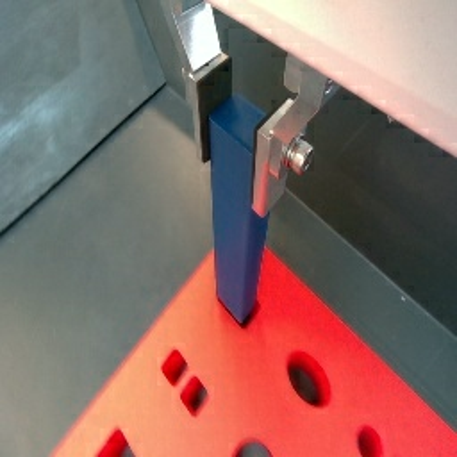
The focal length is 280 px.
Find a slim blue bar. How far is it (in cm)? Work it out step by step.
Location: (240, 234)
Endpoints: (235, 97), (243, 320)
Size in pixels = √((243 - 235)² + (320 - 97)²) = 223 px
True size ≈ 14.1 cm
Distance from the camera = focal length · true size / size in pixels = 280 · 14.1 / 223 = 17.7 cm
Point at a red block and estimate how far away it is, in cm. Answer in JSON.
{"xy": [329, 386], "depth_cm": 22.1}
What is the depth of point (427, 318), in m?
0.280
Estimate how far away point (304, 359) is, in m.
0.241
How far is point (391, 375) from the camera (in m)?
0.219
